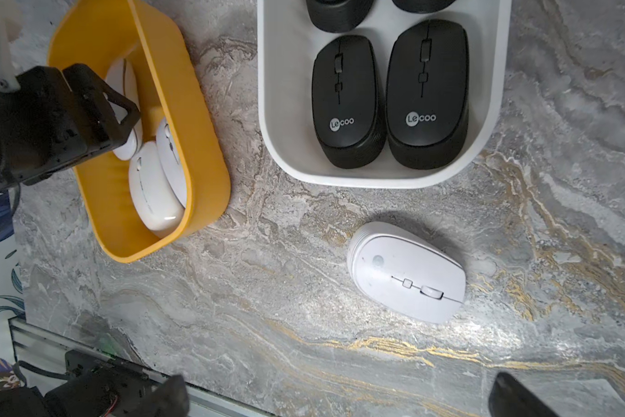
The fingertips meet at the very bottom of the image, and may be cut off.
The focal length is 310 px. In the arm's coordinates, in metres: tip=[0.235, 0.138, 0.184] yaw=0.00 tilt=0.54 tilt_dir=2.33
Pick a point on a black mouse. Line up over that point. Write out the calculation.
Black mouse: pixel (427, 75)
Spot straight below the gripper: (420, 272)
Gap right in the picture ≈ 0.003 m
Gap up in the picture ≈ 0.133 m
Picture right, in the arm's axes = (cos(yaw), sin(yaw)) = (cos(0.00), sin(0.00)) = (1.000, 0.000)
Picture up, in the arm's axes = (-sin(yaw), cos(yaw)) = (0.000, 1.000)
Move = gap right · picture right + gap up · picture up = 0.003 · (1.000, 0.000) + 0.133 · (0.000, 1.000) = (0.003, 0.133) m
Target = tip + move = (0.235, 0.138) + (0.003, 0.133) = (0.238, 0.271) m
Distance to move = √(0.003² + 0.133²) = 0.133 m
Lined up already (within 0.02 m)? 0.133 ≥ 0.02, so no
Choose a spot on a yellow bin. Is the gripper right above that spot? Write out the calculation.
Yellow bin: pixel (110, 27)
Spot straight below the gripper: (420, 272)
Gap right in the picture ≈ -0.342 m
Gap up in the picture ≈ 0.225 m
Picture right, in the arm's axes = (cos(yaw), sin(yaw)) = (cos(0.00), sin(0.00)) = (1.000, 0.000)
Picture up, in the arm's axes = (-sin(yaw), cos(yaw)) = (0.000, 1.000)
Move = gap right · picture right + gap up · picture up = -0.342 · (1.000, 0.000) + 0.225 · (0.000, 1.000) = (-0.342, 0.225) m
Target = tip + move = (0.235, 0.138) + (-0.342, 0.225) = (-0.107, 0.363) m
Distance to move = √((-0.342)² + 0.225²) = 0.409 m
Lined up (within 0.02 m)? 0.409 ≥ 0.02, so no
